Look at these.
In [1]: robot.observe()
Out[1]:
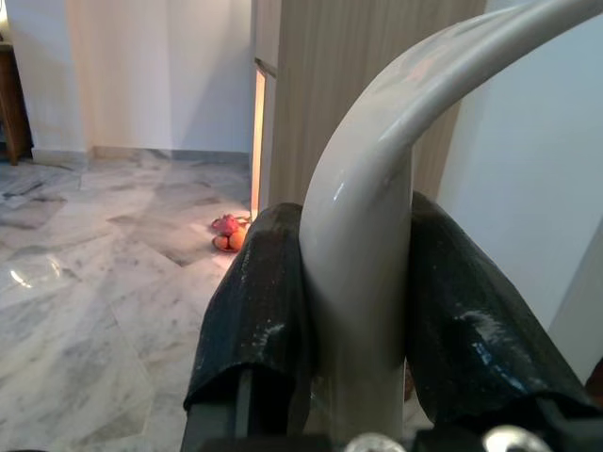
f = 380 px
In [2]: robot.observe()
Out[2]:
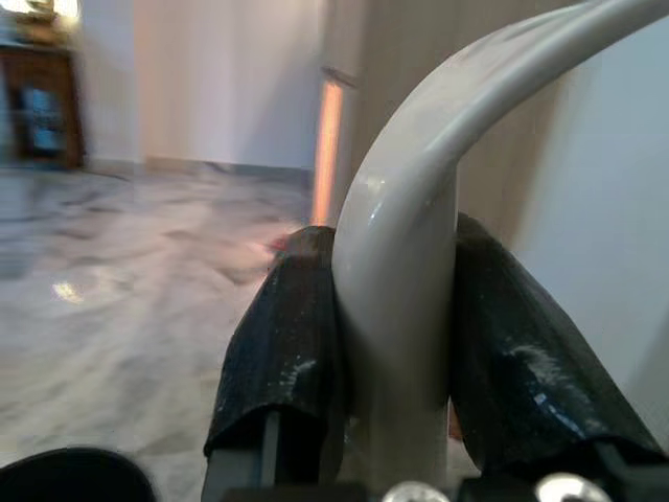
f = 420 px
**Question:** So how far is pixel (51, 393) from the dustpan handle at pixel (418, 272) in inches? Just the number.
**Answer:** 45.9

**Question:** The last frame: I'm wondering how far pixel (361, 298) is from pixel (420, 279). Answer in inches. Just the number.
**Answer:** 0.4

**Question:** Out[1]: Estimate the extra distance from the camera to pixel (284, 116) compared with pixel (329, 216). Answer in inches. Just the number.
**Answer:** 33.1

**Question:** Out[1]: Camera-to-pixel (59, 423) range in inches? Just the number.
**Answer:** 33.0

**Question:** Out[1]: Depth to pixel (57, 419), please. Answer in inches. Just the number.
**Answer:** 33.2

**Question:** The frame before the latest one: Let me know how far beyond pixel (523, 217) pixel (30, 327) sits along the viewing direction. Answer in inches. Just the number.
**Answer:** 11.4

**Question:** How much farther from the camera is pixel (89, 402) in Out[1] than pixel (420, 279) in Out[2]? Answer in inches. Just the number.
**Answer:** 32.5

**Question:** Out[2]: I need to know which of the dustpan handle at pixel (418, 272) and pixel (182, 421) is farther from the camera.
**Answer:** pixel (182, 421)

